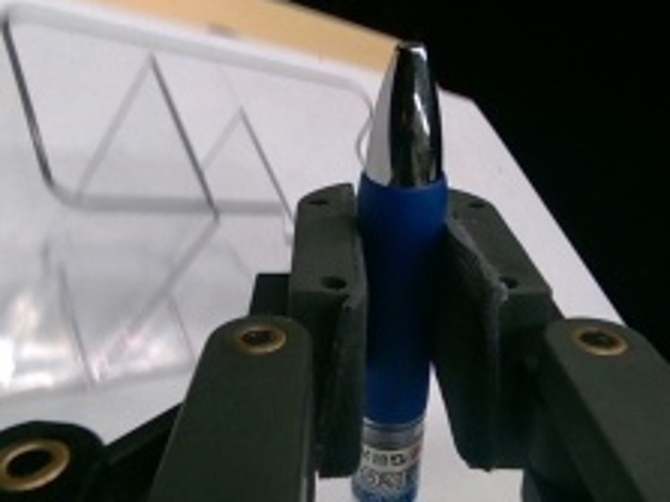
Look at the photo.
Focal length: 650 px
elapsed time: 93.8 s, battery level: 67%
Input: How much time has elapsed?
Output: 93.8 s
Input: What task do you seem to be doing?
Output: You seem to be holding a pen upright in your gripper, perhaps to move or place it.
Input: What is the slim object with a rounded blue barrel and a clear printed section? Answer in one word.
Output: Pen
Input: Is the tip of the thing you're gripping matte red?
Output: No, it's shiny silver.
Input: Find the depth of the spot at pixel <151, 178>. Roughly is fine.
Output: Depth: 8 inches.
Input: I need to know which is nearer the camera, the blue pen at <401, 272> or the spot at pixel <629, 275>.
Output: The blue pen at <401, 272> is the nearer one.
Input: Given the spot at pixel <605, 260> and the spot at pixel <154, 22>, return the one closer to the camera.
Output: The spot at pixel <154, 22> sits closer.
